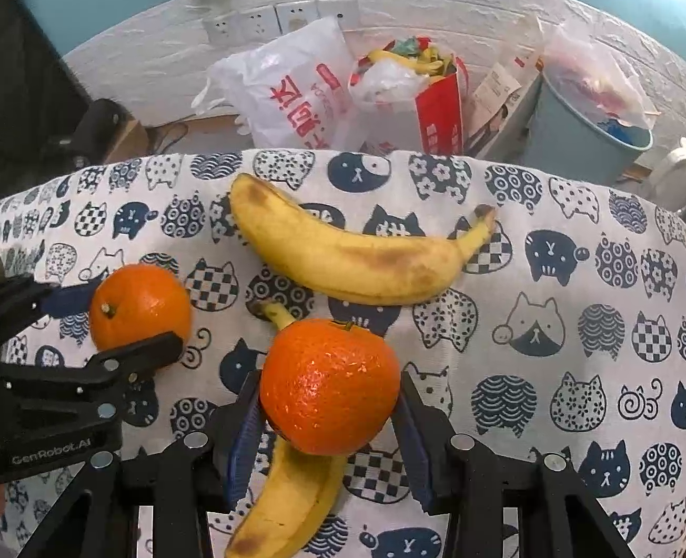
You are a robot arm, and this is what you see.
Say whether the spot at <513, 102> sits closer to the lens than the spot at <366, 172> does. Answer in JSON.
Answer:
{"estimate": false}
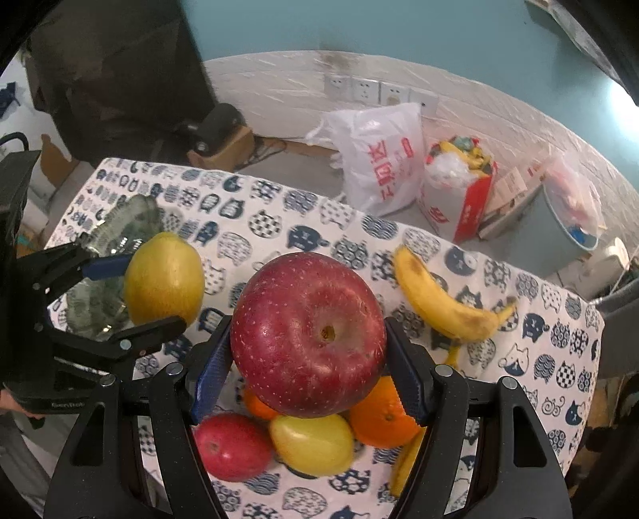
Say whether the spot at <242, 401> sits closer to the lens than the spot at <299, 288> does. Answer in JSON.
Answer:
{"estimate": false}
